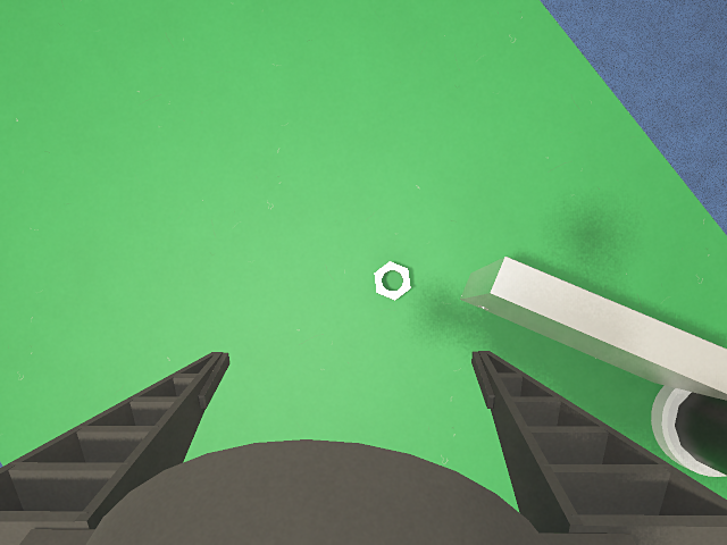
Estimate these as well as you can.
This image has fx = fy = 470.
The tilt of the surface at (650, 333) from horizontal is 0°.
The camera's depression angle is 84°.
